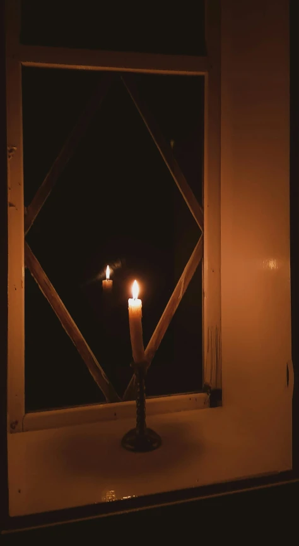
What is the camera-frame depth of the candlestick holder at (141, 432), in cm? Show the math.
Edges: (134, 363), (153, 450)
Physical span across the line of sight ≈ 17.5 cm
Span in pixels = √((153 − 134)² + (450 − 363)²) = 89 px
Focal length ≈ 480 px
Depth = focal length × physical span ÷ span in pixels = 480 × 17.5 ÷ 89 = 94.4 cm
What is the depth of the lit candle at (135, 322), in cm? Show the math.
Edges: (134, 280), (139, 363)
Physical span across the line of sight ≈ 15.4 cm
Span in pixels = √((139 − 134)² + (363 − 280)²) = 83 px
Depth = focal length × physical span ÷ span in pixels = 480 × 15.4 ÷ 83 = 89.1 cm
